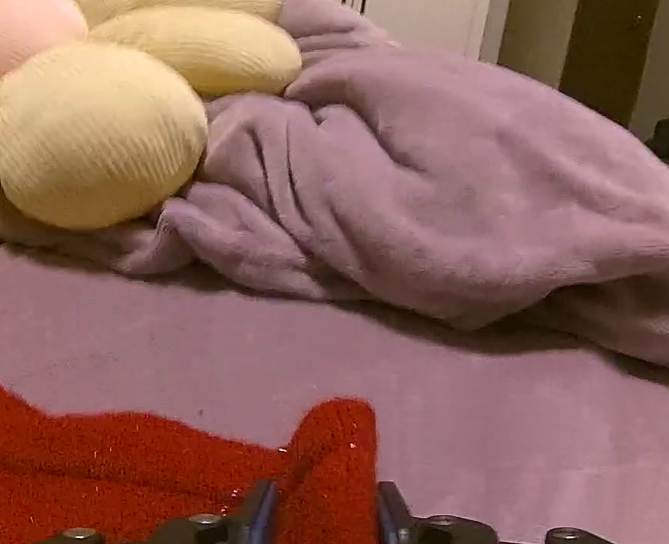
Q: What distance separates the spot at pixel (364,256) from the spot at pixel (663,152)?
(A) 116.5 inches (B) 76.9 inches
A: B
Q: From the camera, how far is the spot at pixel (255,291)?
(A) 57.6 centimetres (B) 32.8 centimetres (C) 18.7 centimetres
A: B
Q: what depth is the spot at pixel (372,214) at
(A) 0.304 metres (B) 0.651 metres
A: A
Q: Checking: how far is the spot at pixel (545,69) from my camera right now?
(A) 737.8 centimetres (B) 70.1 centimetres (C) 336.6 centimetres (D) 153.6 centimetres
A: C
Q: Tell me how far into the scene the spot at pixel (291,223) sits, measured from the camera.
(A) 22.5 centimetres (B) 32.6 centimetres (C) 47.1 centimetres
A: B
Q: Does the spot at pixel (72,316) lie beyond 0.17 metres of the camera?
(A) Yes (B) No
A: A
